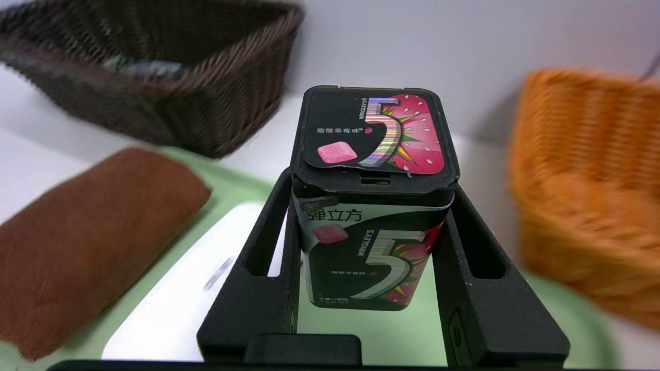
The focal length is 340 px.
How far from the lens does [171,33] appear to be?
0.428m

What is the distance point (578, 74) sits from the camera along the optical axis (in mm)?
269

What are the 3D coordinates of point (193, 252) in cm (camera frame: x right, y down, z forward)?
(-8.3, 3.7, 19.8)

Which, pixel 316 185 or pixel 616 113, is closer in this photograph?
pixel 316 185

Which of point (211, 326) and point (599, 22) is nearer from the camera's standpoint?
point (211, 326)

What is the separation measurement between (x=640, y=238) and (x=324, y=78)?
0.327 meters

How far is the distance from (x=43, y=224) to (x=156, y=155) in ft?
0.245

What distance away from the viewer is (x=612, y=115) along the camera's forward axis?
0.881 feet

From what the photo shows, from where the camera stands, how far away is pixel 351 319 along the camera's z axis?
0.203m

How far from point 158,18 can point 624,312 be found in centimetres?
54.5

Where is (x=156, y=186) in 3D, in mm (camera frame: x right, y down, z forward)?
(-114, -2, 215)

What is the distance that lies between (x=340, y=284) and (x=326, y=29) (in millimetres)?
309

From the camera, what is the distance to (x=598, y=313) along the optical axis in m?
0.210

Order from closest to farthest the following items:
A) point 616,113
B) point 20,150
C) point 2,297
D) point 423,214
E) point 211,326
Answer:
1. point 211,326
2. point 423,214
3. point 2,297
4. point 616,113
5. point 20,150

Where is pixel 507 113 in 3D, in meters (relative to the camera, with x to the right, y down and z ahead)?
(0.168, -0.074, 0.323)

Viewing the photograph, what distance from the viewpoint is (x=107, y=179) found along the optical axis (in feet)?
0.674

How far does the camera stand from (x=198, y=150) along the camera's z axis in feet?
1.012

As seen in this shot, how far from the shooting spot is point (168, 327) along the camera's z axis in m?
0.167

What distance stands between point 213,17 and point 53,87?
0.585ft

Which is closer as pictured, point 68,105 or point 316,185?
point 316,185

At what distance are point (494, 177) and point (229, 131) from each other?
24.7cm

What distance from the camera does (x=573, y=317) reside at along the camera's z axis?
0.200m

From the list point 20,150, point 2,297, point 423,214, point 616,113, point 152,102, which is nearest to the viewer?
point 423,214
